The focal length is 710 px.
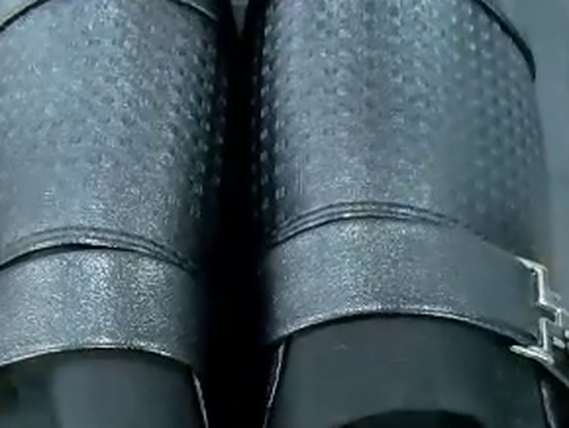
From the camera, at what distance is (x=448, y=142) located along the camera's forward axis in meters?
0.154

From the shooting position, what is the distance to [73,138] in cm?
15.2

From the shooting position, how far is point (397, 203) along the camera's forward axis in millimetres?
145

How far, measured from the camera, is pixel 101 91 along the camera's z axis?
157 mm

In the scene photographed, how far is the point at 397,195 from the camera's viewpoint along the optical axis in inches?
5.75

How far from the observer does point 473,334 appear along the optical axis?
132mm

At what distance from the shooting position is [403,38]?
163mm
